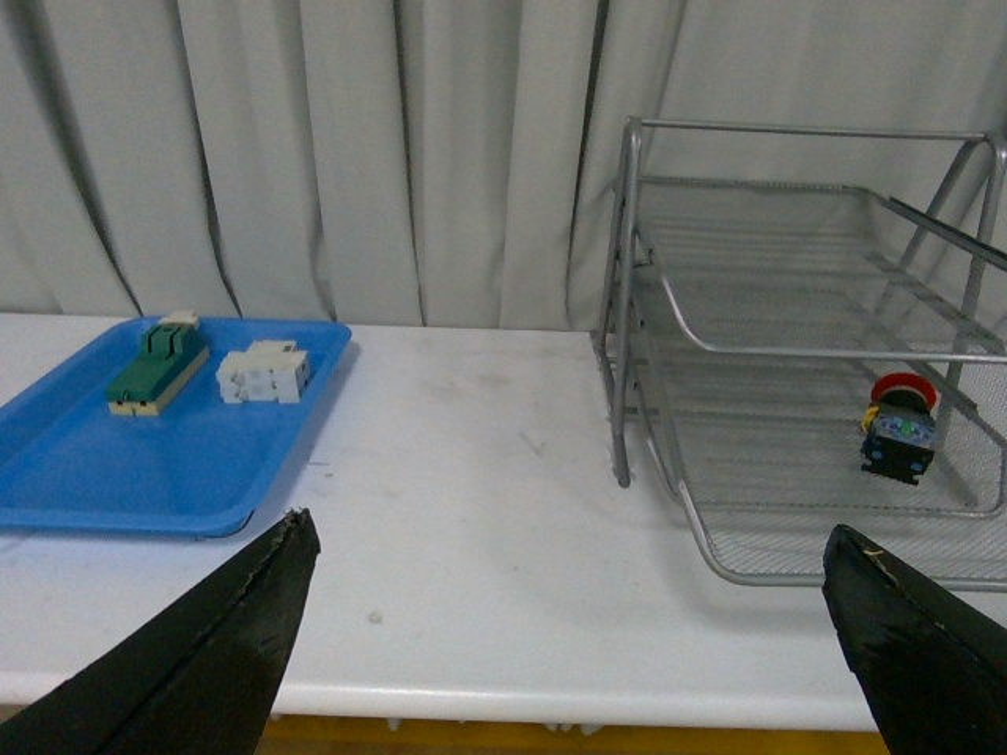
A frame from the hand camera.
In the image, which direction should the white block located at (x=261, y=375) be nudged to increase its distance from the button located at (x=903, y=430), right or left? left
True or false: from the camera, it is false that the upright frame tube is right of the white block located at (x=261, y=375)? false
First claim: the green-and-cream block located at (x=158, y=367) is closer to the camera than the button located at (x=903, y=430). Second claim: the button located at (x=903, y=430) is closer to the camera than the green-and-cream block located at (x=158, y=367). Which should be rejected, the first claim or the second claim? the first claim
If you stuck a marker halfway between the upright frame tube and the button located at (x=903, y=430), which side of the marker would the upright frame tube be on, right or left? left
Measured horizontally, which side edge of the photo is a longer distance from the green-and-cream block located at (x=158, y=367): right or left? right
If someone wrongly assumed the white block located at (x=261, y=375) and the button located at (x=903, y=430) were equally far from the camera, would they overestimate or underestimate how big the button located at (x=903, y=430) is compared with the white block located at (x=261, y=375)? overestimate
